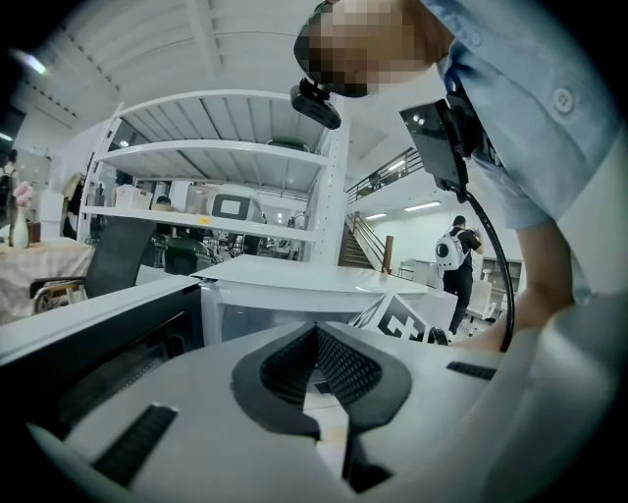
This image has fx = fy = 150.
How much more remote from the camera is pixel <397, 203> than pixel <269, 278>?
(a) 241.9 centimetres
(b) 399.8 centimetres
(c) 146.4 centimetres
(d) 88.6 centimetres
(b) 399.8 centimetres
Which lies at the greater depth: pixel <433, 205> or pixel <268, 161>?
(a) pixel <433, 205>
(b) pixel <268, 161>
(a) pixel <433, 205>
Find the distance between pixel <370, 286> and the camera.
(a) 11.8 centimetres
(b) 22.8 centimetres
(b) 22.8 centimetres
